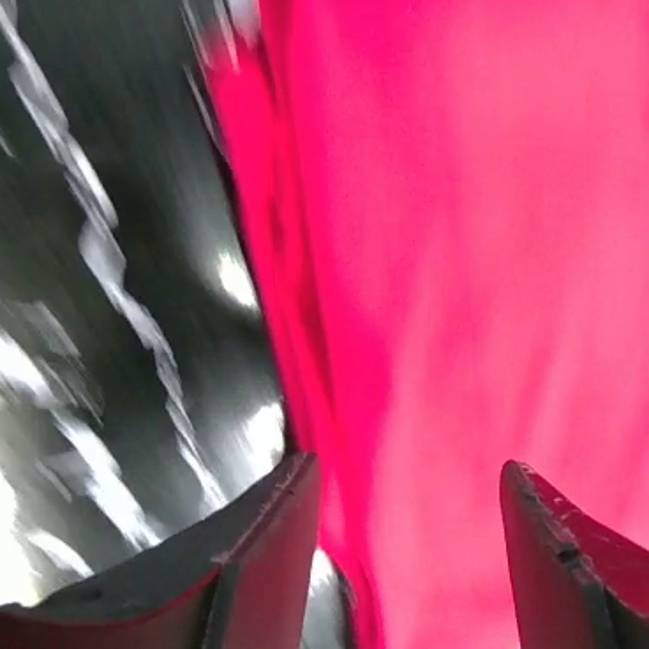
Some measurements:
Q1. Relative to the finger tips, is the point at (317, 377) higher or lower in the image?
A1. Higher

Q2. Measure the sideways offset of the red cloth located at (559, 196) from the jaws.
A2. Right 4.4 cm

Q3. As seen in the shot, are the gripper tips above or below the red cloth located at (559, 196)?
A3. Below

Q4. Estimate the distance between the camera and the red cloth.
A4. 20.9 cm

